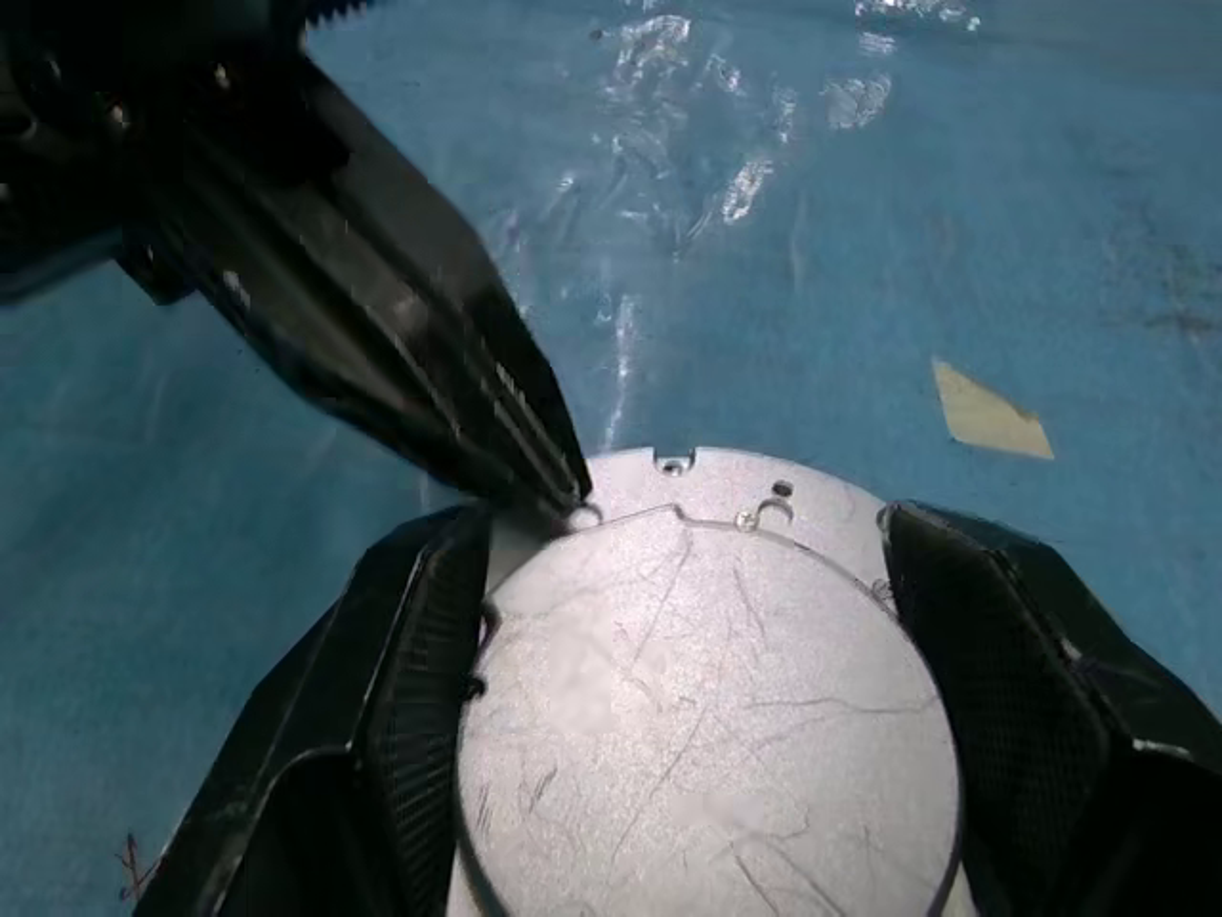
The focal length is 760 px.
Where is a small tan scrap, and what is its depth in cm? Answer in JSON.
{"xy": [993, 417], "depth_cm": 15.7}
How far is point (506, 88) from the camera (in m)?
0.228
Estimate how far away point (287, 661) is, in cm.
6.9
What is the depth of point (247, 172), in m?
0.092
